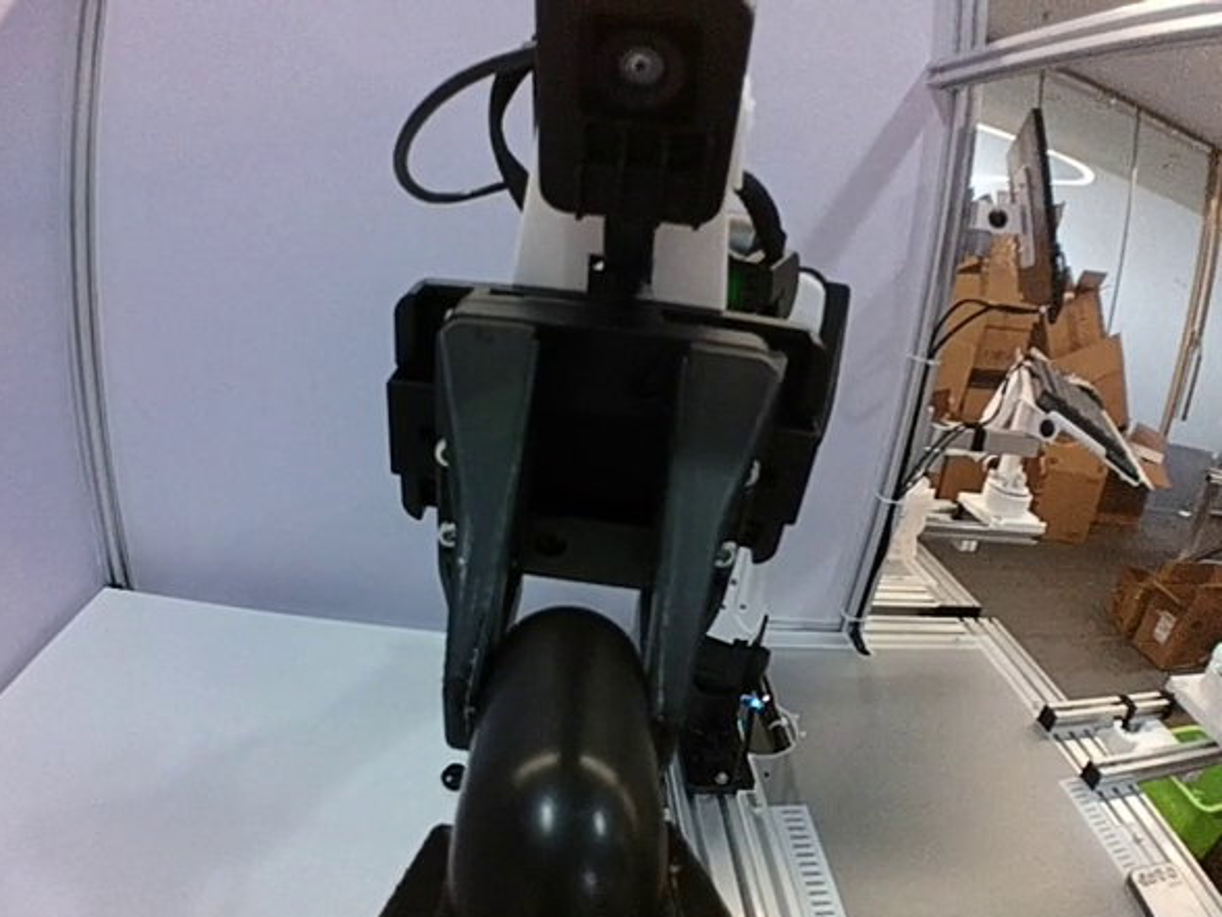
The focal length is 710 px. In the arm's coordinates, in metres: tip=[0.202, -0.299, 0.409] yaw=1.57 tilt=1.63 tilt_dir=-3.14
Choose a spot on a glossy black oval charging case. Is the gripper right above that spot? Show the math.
Glossy black oval charging case: at (558, 770)
Spot straight below the gripper: (553, 855)
Offset right in the image ≈ -0.002 m
Offset up in the image ≈ -0.011 m, ignoring height (the point only appears above the landing spot because of the viewpoint)
Image right, in the arm's axes = (cos(yaw), sin(yaw)) = (cos(1.57), sin(1.57)) = (0.001, 1.000)
Image up, in the arm's axes = (-sin(yaw), cos(yaw)) = (-1.000, 0.001)
Move = offset right × image right + offset up × image up = -0.002 × (0.001, 1.000) + (-0.011) × (-1.000, 0.001) = (0.011, -0.002) m
Target = tip + move = (0.202, -0.299) + (0.011, -0.002) = (0.213, -0.301) m
Length of the move = √(0.011² + (-0.002)²) = 0.011 m
Lined up (within 0.02 m)? 0.011 < 0.02, so yes
